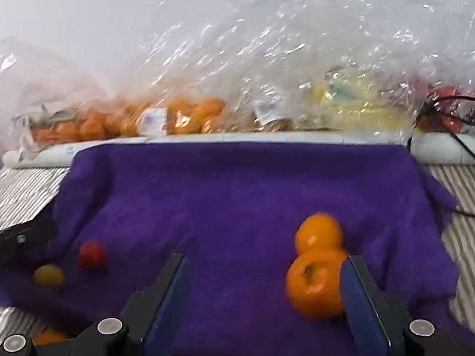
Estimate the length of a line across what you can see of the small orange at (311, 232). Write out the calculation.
True span ≈ 3.2 cm
Opposite edges: (295, 235), (341, 228)
Span in the image = √((341 - 295)² + (235 - 228)²) = 47 px
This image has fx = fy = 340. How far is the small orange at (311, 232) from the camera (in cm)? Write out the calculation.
Depth = focal length · true span / span in the image = 340 · 3.2 / 47 = 23.1 cm
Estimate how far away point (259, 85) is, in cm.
38.3
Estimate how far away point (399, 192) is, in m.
0.256
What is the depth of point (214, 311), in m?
0.207
